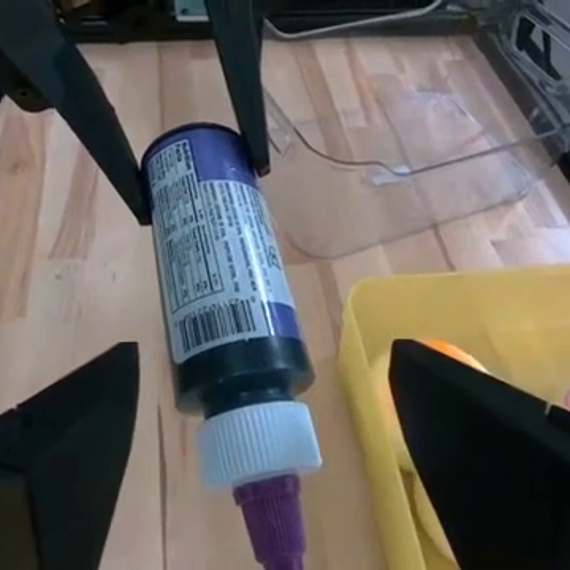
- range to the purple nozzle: 10.5 cm
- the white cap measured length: 2.5 cm
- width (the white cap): 1.4 cm
